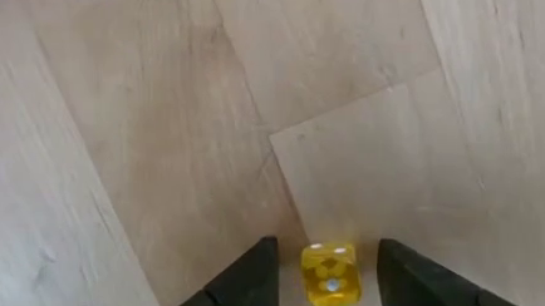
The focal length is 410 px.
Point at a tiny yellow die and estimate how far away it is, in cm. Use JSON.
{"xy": [332, 275], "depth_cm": 10.0}
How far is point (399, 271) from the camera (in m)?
0.088
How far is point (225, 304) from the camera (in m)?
0.069
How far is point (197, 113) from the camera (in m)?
0.104
